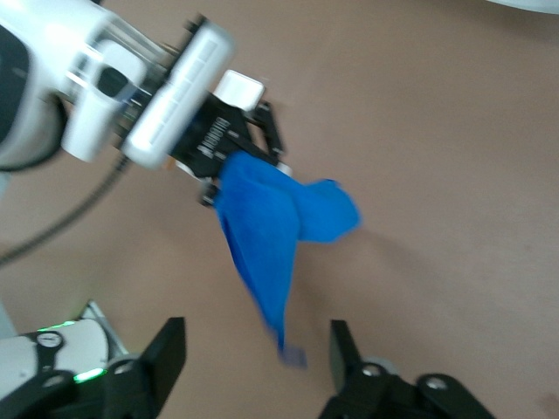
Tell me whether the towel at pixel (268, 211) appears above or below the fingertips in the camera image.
above
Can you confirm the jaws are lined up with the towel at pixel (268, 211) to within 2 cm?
no
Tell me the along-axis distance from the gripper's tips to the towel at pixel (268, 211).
approximately 100 mm
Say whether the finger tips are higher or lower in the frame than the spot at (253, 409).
higher
